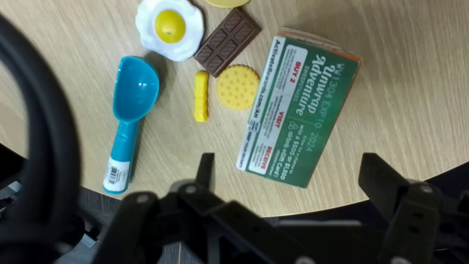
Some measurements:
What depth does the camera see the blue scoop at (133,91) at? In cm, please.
28.4 cm
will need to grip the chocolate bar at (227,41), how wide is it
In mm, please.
32 mm
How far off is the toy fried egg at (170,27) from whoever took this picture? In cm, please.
26.0 cm
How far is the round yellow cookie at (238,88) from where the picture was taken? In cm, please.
27.9 cm
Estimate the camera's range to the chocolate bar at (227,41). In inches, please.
10.2 in
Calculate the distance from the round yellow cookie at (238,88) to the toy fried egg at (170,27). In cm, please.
8.8 cm
